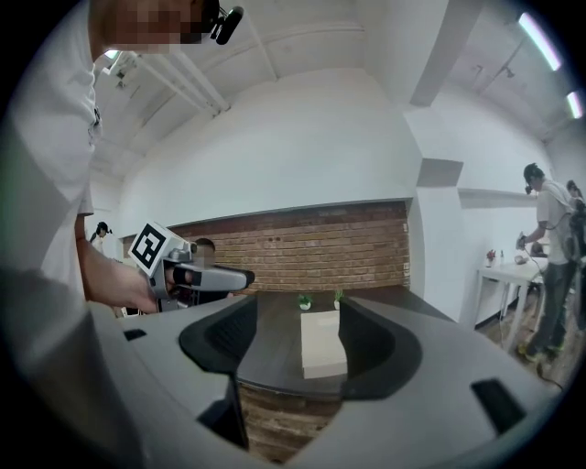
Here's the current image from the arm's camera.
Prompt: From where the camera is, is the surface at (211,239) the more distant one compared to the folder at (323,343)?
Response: yes

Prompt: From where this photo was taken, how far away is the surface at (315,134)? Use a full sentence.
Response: The surface at (315,134) appears at a camera distance of 100cm.

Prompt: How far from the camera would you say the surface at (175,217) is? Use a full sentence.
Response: The distance from the camera to the surface at (175,217) comes out to 130cm.

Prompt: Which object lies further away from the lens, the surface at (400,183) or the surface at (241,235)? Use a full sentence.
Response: Of the surface at (400,183) and the surface at (241,235), the one with the larger depth is the surface at (241,235).

